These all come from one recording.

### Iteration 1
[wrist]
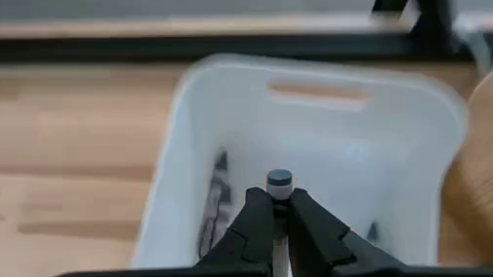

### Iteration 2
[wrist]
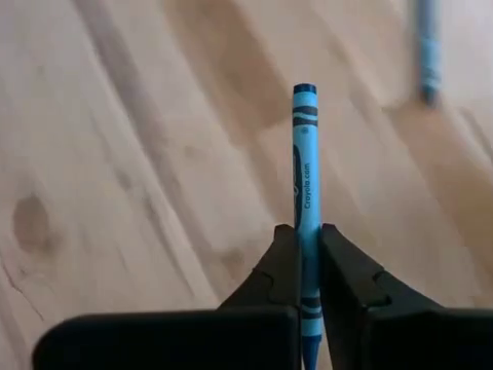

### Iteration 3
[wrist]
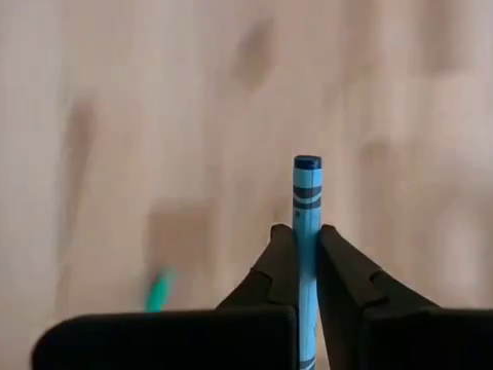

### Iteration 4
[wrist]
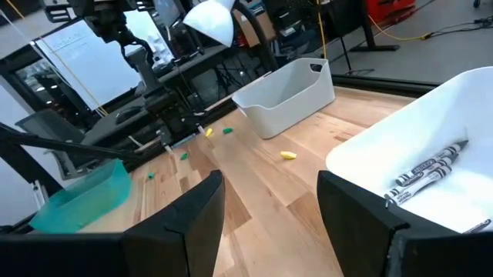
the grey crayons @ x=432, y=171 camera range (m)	0.256
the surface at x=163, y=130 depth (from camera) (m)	0.789
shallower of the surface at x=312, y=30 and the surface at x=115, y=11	surface at x=115, y=11
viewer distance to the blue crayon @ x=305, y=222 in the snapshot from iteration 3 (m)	0.094
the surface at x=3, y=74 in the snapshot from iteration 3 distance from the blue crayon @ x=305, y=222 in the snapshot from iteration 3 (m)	0.202
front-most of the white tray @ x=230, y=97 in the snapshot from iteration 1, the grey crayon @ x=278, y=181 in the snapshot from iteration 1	grey crayon
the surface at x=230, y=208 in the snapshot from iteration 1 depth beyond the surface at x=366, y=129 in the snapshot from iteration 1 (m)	0.039
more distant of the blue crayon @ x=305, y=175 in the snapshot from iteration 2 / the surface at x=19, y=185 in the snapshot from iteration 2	surface at x=19, y=185 in the snapshot from iteration 2
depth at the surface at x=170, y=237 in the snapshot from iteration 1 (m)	0.165
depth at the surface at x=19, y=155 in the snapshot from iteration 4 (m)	0.598
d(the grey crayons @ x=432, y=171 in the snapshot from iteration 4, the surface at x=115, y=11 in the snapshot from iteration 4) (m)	0.573
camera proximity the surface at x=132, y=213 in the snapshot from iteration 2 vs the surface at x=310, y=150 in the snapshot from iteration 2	surface at x=310, y=150 in the snapshot from iteration 2
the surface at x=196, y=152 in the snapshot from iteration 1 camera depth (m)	0.188
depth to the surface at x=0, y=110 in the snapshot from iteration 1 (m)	0.275
